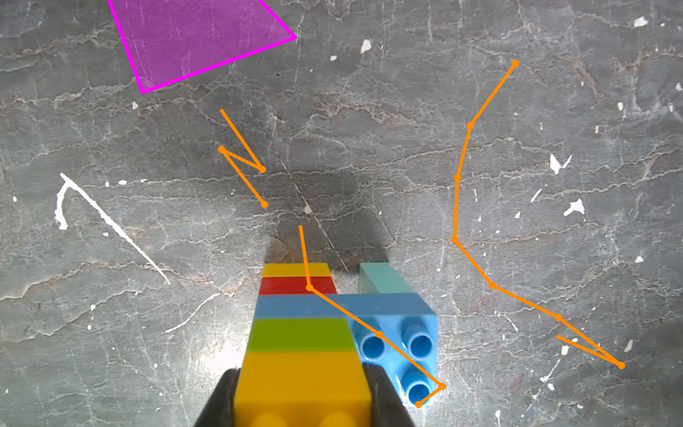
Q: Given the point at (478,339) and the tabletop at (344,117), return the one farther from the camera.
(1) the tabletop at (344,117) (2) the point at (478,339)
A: (2) the point at (478,339)
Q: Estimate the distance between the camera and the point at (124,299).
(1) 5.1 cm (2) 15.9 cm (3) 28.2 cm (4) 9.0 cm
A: (2) 15.9 cm
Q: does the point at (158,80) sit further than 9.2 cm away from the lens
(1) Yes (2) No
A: (1) Yes
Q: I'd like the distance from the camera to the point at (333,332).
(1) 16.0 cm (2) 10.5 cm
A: (2) 10.5 cm
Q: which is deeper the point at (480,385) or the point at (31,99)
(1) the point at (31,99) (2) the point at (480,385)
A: (2) the point at (480,385)
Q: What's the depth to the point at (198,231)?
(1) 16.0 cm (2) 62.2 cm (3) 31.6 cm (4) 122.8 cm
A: (1) 16.0 cm
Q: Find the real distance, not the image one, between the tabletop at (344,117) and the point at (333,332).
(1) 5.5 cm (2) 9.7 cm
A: (2) 9.7 cm
